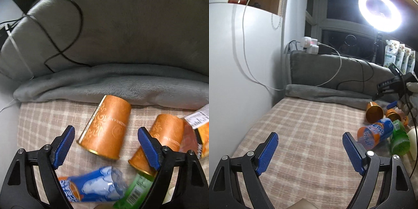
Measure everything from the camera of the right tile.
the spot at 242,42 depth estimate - 19.2 centimetres
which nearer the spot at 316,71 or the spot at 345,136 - the spot at 345,136
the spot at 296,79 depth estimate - 46.3 centimetres
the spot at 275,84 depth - 44.4 centimetres
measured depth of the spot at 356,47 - 95.5 centimetres
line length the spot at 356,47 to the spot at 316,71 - 90.1 centimetres
